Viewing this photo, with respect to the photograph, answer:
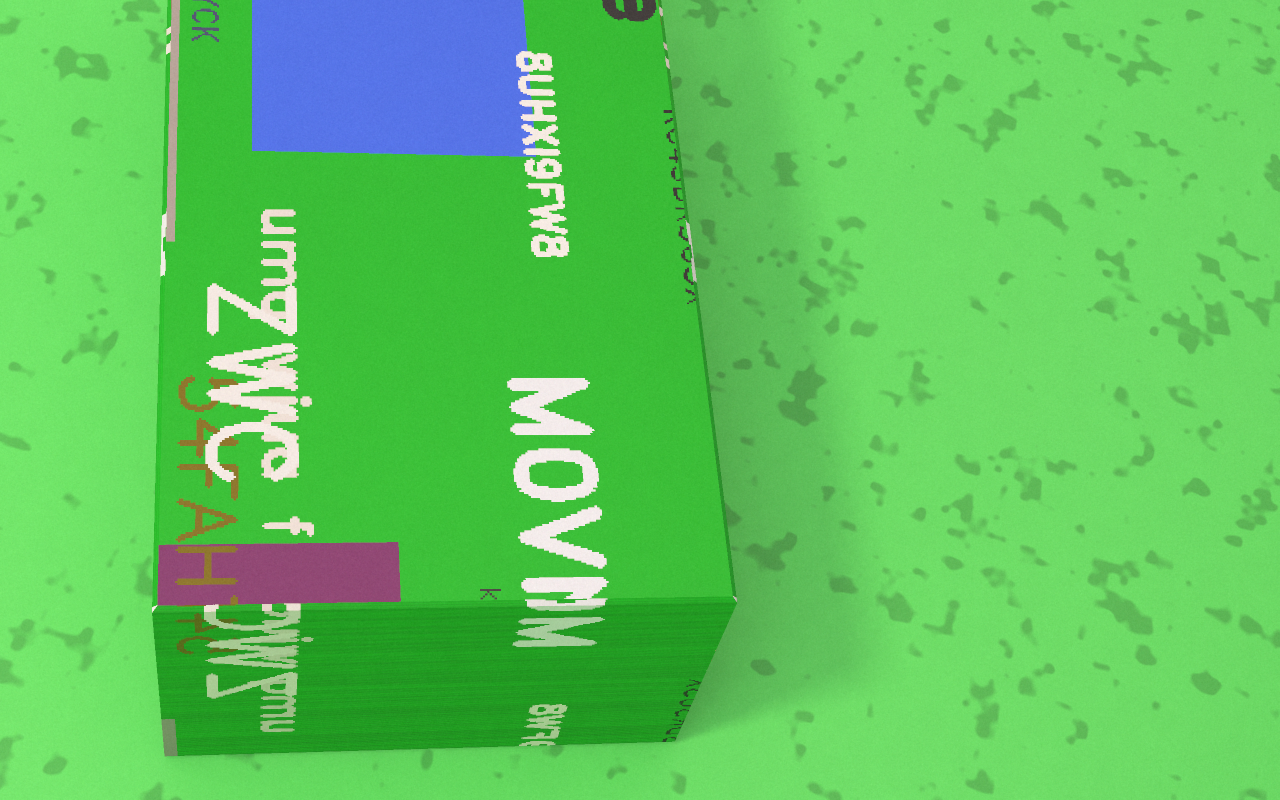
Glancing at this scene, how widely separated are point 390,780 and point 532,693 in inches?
1.36

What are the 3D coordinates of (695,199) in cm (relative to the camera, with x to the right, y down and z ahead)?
(1.2, -4.3, 46.1)

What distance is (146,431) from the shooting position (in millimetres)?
411

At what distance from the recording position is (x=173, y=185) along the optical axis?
368 mm

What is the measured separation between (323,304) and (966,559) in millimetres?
143

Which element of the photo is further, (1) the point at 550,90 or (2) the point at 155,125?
(2) the point at 155,125

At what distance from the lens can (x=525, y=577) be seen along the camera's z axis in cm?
34.0

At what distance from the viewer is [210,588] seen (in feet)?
1.084

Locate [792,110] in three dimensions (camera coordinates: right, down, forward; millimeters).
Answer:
(34, -65, 478)

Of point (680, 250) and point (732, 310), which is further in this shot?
point (732, 310)

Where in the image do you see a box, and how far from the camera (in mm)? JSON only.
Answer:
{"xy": [429, 381], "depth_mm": 356}

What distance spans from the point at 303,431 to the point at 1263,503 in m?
0.208

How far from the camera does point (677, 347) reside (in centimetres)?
36.7

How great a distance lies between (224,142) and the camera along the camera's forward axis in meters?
0.374

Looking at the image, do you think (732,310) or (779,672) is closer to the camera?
(779,672)

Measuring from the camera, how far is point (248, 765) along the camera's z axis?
0.380m

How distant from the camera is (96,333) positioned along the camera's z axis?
421 mm

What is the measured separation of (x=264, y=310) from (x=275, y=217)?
0.063 feet
